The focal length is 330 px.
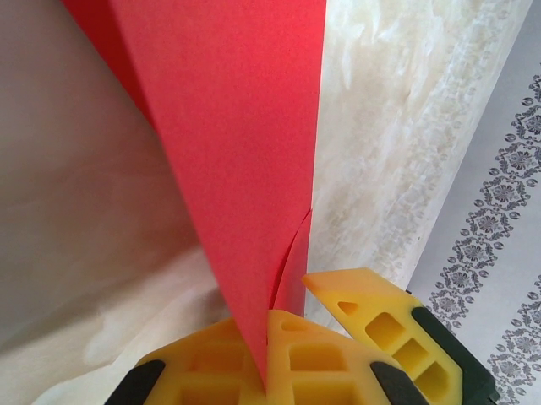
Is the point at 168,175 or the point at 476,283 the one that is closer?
the point at 168,175

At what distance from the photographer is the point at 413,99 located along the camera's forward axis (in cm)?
21.8

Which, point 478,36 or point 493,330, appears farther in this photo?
point 493,330

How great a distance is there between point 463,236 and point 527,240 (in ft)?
0.308

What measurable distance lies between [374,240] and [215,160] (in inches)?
9.30

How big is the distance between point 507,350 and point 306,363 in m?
0.737

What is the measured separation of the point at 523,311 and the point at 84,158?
0.747 m

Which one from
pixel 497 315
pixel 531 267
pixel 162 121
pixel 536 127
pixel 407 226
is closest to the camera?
pixel 162 121

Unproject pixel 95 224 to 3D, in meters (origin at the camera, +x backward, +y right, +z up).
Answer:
(-0.077, -0.040, -0.005)

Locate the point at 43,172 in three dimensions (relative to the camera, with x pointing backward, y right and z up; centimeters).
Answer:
(-6.4, -4.3, 0.6)

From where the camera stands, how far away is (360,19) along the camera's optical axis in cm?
12.9

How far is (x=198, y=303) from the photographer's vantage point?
0.397 feet

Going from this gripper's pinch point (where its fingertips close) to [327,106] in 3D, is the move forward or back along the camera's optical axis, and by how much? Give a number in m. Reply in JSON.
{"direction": "forward", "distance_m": 0.043}

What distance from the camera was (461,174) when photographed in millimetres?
590

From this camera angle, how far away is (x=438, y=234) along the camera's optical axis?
2.072 feet

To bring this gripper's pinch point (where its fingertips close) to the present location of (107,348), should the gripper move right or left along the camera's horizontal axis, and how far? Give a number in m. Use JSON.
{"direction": "left", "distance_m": 0.046}

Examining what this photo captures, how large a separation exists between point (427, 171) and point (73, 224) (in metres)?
0.343

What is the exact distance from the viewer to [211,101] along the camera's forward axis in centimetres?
7.0

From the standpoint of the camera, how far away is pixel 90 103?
6.6 cm

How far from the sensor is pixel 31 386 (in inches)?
3.20

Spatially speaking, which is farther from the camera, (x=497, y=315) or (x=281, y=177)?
(x=497, y=315)

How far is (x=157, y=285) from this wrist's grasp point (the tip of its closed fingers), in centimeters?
3.6

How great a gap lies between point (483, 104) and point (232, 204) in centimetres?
51.0

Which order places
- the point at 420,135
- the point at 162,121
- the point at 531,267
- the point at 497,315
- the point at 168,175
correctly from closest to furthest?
the point at 162,121
the point at 168,175
the point at 420,135
the point at 531,267
the point at 497,315

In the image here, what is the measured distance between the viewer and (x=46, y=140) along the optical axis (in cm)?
6.2

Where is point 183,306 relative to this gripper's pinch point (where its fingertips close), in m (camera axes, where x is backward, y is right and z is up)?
(-0.021, -0.029, -0.001)

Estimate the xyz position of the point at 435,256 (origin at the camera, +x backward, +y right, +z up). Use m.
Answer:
(-0.643, 0.332, -0.100)
